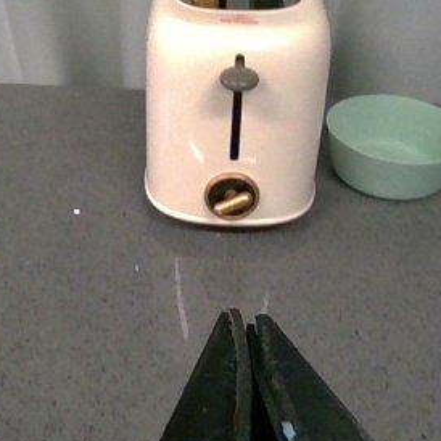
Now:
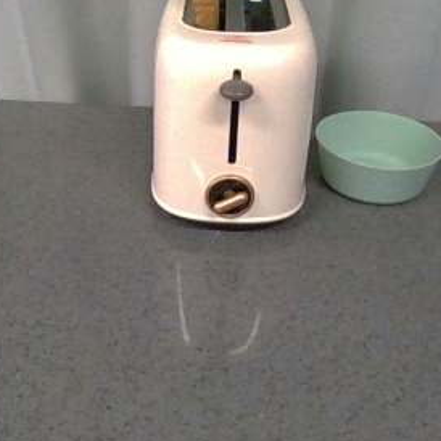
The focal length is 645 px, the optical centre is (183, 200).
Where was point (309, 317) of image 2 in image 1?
[322, 336]
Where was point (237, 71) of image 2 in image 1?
[240, 57]
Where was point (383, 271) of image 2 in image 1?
[404, 279]
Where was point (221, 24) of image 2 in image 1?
[221, 1]
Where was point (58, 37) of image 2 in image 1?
[43, 15]
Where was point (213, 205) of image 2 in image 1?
[213, 206]
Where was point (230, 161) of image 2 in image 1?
[233, 158]
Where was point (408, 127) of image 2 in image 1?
[429, 115]
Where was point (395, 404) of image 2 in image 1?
out of view
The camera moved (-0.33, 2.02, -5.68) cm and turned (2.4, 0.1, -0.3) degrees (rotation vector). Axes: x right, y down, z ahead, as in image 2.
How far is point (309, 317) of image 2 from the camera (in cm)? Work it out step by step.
In image 1: (322, 336)
Lens distortion: small
With the camera's turn undone = (322, 336) rotated by (-2.4, -0.1, 0.3) degrees = (321, 365)
Shift in y = 365 - 317 = 48 px
Pixels from centre = 365 - 200 = 165 px
Depth = (focal length · move down - pixels from centre · move ahead) / shift = (645 · 2.02 - 165 · (-5.68)) / 48 = (1302.9 - (-937.2)) / 48 = 2240.1 / 48 = 46.7 cm
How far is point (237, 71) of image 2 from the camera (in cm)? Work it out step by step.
In image 1: (240, 57)
Lens distortion: small
With the camera's turn undone = (240, 57) rotated by (-2.4, -0.1, 0.3) degrees = (239, 85)
Shift in y = 85 - 71 = 14 px
Pixels from centre = 85 - 200 = -115 px
Depth = (focal length · move down - pixels from centre · move ahead) / shift = (645 · 2.02 - (-115) · (-5.68)) / 14 = (1302.9 - 653.2) / 14 = 649.7 / 14 = 46.4 cm
